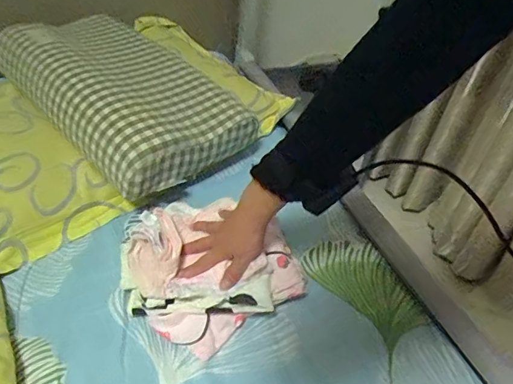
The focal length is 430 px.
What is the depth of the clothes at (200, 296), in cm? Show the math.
Edges: (120, 281), (306, 281)
Real size ≈ 27.2 cm
Size in pixels = 306 − 120 = 186 px
Depth = focal length × real size ÷ size in pixels = 430 × 27.2 ÷ 186 = 62.9 cm
